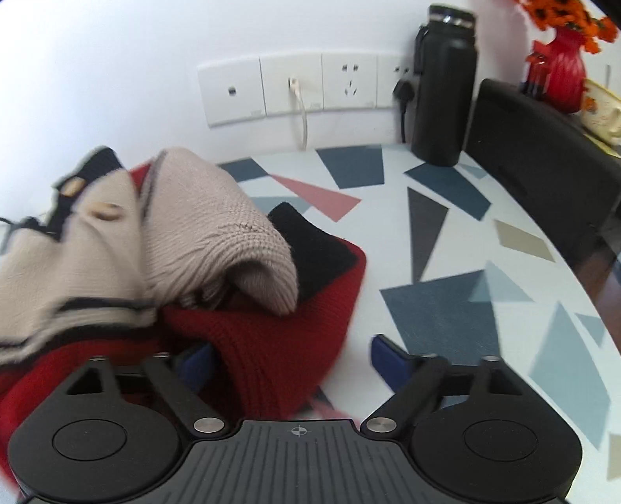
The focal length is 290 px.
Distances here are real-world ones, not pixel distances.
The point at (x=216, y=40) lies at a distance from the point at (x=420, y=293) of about 14.9 in.
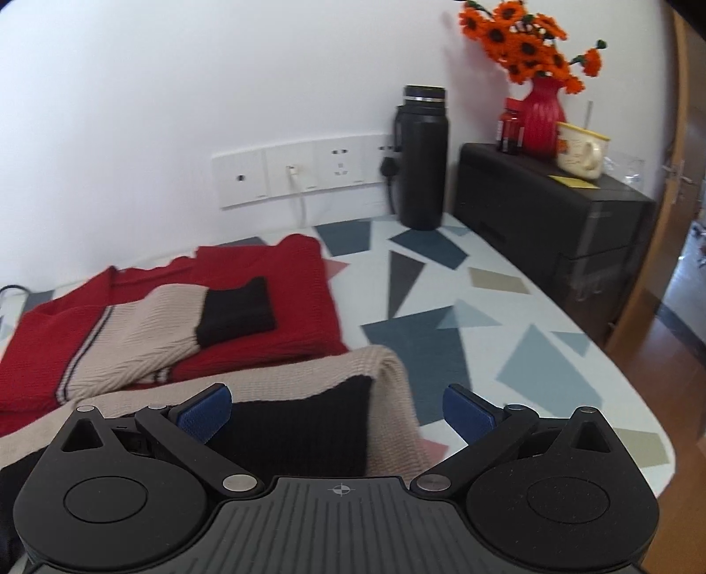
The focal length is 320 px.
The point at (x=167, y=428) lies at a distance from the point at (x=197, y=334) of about 10.7 in.
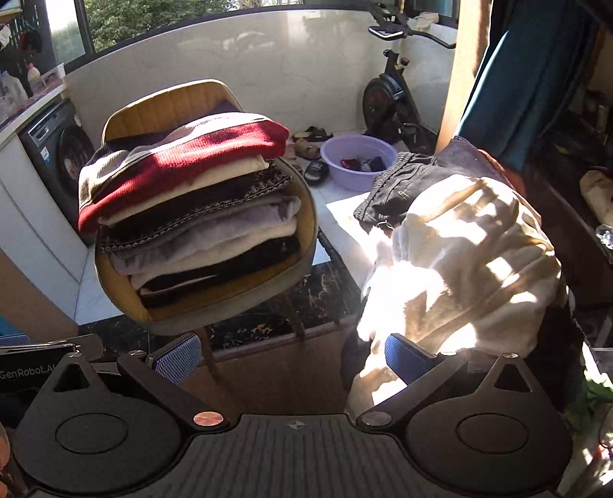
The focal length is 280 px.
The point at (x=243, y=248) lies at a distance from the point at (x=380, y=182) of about 14.5 in.
